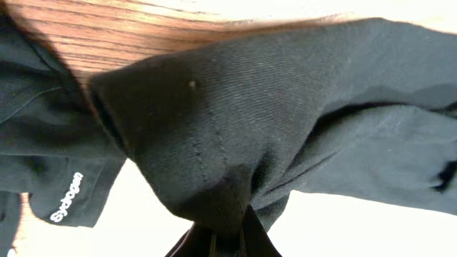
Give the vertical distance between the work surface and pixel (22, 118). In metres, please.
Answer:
Roughly 0.035 m.
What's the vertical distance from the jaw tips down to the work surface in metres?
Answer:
Roughly 0.131 m.
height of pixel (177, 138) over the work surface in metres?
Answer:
Roughly 0.115 m.
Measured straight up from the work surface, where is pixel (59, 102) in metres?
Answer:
Roughly 0.026 m.
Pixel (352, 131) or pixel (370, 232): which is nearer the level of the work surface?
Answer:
Pixel (370, 232).
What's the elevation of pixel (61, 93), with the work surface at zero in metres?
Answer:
Roughly 0.019 m.
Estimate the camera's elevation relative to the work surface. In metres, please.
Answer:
Roughly 0.197 m.
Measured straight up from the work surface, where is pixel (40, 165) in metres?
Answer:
Roughly 0.026 m.
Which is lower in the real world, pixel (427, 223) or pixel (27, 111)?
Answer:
Pixel (427, 223).
